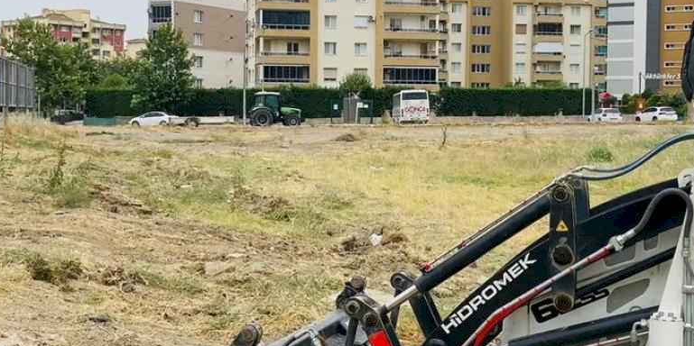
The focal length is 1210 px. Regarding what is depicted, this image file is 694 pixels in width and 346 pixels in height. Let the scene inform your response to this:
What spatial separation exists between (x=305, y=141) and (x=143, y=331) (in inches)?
1413

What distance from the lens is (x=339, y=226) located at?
57.8 ft

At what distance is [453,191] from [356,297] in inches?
739

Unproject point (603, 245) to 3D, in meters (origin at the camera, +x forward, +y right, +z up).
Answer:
(4.97, 1.07, -0.30)

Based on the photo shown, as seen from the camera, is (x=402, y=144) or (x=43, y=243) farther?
(x=402, y=144)

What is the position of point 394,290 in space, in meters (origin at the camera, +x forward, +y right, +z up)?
(5.48, 0.22, -0.54)

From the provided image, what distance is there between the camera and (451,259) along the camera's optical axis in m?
5.21

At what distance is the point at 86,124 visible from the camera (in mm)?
77154

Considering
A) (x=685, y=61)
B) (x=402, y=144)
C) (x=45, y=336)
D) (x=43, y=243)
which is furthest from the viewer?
(x=402, y=144)

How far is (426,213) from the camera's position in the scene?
1960 centimetres

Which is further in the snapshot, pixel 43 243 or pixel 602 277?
pixel 43 243

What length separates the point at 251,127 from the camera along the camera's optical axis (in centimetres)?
6410

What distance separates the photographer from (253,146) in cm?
4228

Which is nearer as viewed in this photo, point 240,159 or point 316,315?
point 316,315

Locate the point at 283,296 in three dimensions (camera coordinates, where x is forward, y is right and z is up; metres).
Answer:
(11.28, -0.59, -1.16)

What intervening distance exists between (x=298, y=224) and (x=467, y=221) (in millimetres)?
2713

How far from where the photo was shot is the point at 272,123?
6940cm

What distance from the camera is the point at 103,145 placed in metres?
38.2

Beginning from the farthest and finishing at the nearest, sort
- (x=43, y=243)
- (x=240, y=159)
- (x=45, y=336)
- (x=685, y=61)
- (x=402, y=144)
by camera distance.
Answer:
(x=402, y=144) > (x=240, y=159) > (x=43, y=243) > (x=45, y=336) > (x=685, y=61)

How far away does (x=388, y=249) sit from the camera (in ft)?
49.0

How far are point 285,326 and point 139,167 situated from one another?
707 inches

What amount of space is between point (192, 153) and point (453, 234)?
19.3m

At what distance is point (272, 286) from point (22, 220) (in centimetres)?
507
